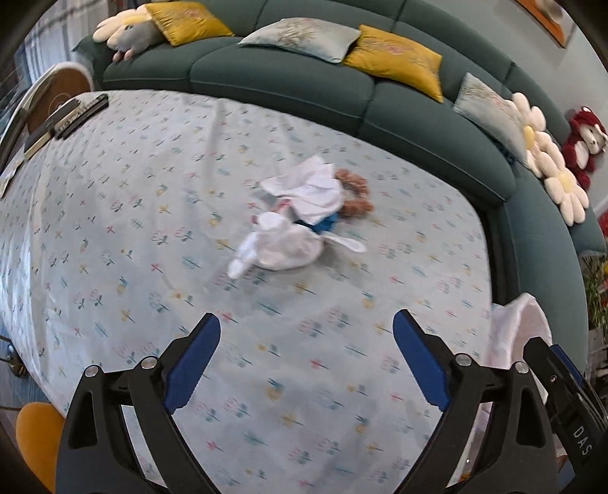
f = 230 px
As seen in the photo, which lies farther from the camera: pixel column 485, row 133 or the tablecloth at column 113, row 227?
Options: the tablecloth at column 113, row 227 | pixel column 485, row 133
pixel column 485, row 133
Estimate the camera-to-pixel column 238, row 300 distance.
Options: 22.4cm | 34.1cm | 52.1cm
22.4cm
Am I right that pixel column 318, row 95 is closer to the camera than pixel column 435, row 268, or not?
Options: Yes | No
No
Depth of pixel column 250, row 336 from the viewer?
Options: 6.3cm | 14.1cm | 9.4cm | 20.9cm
20.9cm
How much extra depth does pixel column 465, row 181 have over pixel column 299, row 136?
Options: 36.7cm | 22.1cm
36.7cm
